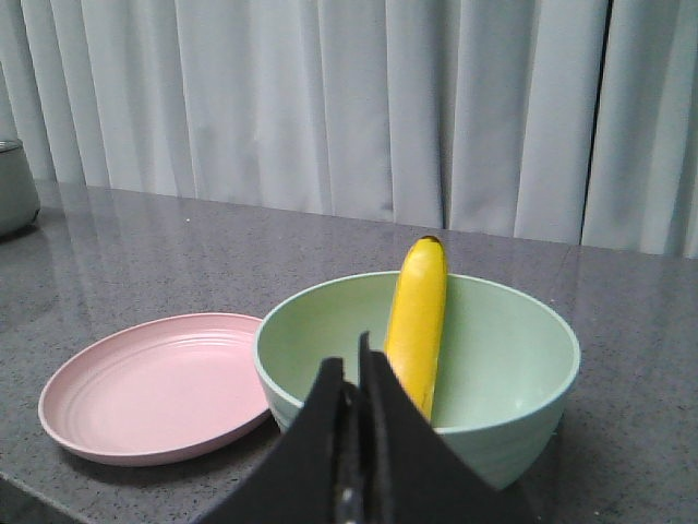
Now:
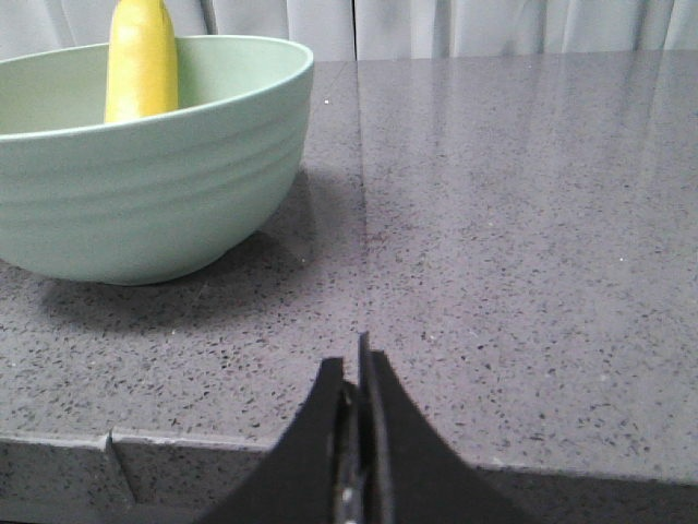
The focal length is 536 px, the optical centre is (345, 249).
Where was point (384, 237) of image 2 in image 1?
[620, 510]
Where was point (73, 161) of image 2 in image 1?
hidden
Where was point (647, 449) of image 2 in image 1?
out of view
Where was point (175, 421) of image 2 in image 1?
out of view
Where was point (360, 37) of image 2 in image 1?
[588, 225]
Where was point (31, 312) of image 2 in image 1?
hidden
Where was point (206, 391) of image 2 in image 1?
out of view
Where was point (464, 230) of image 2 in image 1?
out of view
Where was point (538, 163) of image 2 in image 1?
out of view
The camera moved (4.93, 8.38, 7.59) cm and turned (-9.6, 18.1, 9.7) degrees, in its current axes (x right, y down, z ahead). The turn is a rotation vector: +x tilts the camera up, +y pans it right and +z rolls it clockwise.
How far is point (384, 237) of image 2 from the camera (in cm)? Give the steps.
In image 1: (620, 510)
Lens distortion: small
With the camera's turn undone = (620, 510) rotated by (9.6, -18.1, -9.7) degrees = (448, 357)
Disparity in y = 357 - 237 = 120 px
Pixels from centre = 357 - 249 = 108 px
Depth = (focal length * move down - pixels from centre * move ahead) / disparity = (536 * 8.38 - 108 * 7.59) / 120 = (4491.68 - 819.72) / 120 = 3671.96 / 120 = 30.6 cm
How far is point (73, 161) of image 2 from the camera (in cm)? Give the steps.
In image 1: hidden, so can't triangulate
Depth ≈ 19.0 cm
